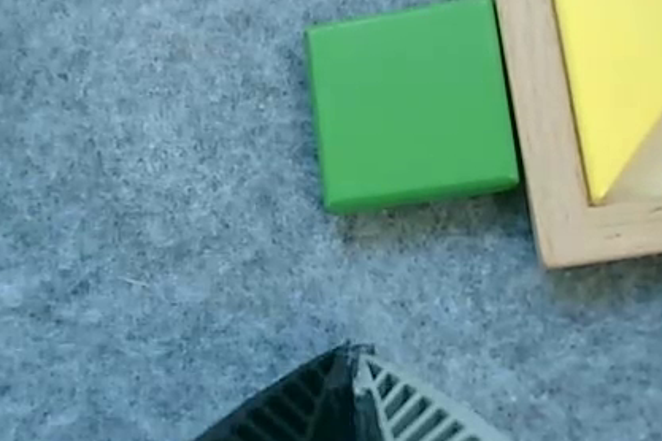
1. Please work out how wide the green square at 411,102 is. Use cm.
3.3 centimeters
